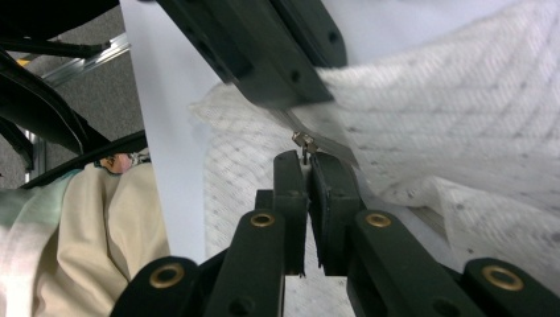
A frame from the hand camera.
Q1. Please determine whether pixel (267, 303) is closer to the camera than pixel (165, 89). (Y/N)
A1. Y.

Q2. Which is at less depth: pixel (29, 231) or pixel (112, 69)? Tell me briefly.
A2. pixel (29, 231)

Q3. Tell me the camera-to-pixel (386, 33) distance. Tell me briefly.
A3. 146 millimeters from the camera.

